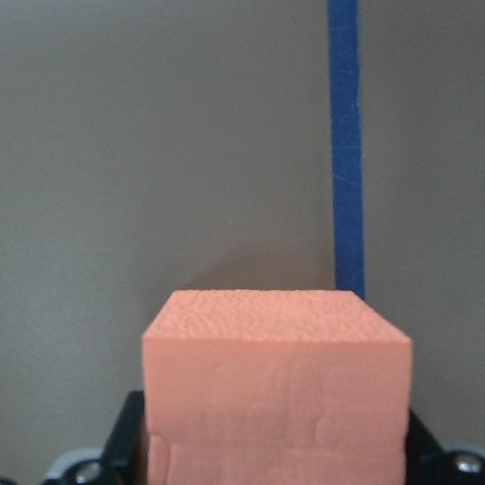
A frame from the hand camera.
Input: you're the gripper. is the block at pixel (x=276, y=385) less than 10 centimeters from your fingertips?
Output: Yes.
